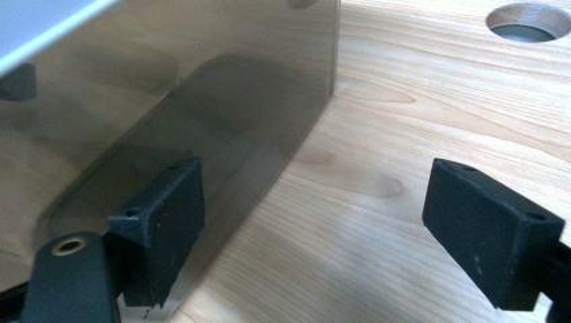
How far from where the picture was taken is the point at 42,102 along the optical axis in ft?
0.209

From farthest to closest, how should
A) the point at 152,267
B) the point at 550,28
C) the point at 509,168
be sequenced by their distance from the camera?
the point at 550,28 > the point at 509,168 > the point at 152,267

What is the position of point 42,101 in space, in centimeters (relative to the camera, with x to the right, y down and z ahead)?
(-5.3, -1.3, 6.4)

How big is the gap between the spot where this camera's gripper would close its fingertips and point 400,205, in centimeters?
6.0

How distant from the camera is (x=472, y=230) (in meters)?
0.077

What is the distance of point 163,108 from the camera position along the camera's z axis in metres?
0.086

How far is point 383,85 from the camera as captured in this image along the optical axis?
0.195m

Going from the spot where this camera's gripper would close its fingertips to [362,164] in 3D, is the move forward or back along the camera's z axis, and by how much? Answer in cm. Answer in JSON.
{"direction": "forward", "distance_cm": 5.0}

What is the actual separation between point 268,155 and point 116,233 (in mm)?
93

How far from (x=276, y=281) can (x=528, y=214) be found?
0.332 feet

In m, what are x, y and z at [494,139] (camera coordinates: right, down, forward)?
(0.112, -0.012, 0.156)

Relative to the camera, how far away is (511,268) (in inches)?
2.54

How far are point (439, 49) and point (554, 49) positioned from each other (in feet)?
0.215

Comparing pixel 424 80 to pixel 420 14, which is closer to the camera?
pixel 424 80

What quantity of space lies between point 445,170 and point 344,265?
67mm

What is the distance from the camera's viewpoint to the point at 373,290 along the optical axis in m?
0.125

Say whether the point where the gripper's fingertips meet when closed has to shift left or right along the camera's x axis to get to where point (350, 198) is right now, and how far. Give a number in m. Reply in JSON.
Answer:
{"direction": "right", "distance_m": 0.025}

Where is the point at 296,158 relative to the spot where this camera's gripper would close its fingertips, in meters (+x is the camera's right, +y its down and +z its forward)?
(-0.002, -0.008, 0.061)

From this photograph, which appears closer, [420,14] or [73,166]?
[73,166]

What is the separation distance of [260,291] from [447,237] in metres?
0.084

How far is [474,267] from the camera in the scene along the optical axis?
2.99 inches

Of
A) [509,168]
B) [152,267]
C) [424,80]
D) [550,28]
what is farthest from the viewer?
[550,28]

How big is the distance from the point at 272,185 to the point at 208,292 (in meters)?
0.063

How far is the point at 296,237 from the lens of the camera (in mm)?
145

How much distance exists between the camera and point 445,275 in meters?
0.123

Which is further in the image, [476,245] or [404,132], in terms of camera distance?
[404,132]

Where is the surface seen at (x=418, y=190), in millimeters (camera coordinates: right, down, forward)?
(67, 15, 147)
